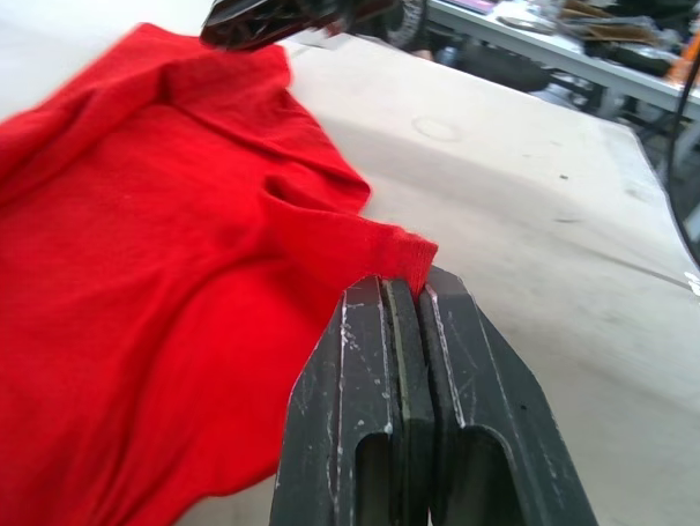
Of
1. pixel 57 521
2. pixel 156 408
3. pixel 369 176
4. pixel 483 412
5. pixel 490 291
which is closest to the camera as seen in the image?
pixel 483 412

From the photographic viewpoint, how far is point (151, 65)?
1.052 feet

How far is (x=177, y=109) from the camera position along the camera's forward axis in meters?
0.316

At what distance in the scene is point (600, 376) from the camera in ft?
0.693

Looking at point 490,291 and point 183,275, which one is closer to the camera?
point 183,275

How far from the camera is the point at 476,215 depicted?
0.296 metres

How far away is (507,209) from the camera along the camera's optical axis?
0.312 meters

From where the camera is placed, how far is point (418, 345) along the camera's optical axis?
0.226 feet

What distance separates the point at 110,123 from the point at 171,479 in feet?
0.734

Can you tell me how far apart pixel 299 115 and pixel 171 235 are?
0.167 meters

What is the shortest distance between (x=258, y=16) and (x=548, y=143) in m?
0.315

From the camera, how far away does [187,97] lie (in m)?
0.325

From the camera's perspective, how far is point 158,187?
24.1 centimetres

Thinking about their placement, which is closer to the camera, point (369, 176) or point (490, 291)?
point (490, 291)

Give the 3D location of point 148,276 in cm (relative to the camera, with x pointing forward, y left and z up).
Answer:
(18.7, 8.3, -0.6)

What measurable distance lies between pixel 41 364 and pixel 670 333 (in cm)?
29.9

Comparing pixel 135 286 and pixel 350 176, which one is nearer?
pixel 135 286

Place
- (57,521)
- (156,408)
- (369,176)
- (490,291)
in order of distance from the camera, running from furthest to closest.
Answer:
(369,176)
(490,291)
(156,408)
(57,521)

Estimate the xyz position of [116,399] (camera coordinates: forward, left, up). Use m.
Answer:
(0.143, 0.074, -0.043)

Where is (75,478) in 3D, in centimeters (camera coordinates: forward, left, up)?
(12.6, 7.6, -6.0)

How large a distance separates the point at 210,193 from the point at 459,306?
20.0 cm

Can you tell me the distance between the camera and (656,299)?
274 millimetres

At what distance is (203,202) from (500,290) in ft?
0.535
